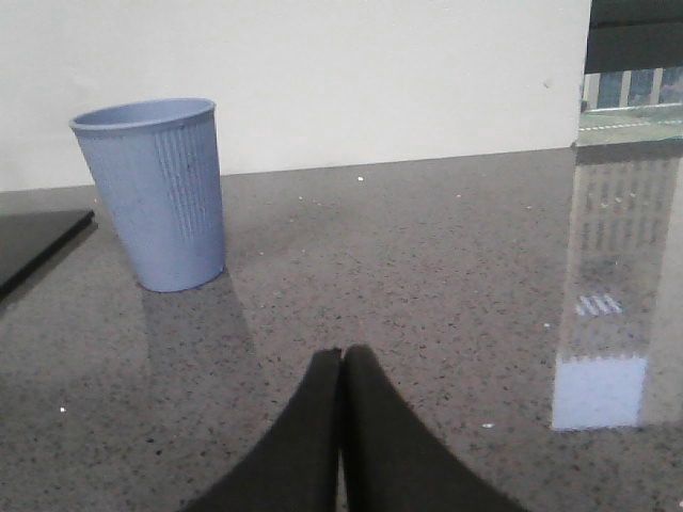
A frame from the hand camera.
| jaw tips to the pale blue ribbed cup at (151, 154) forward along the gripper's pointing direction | 19 cm |
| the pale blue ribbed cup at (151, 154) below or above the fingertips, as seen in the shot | Above |
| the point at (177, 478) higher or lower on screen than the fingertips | Lower |
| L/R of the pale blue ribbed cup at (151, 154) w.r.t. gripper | Left |
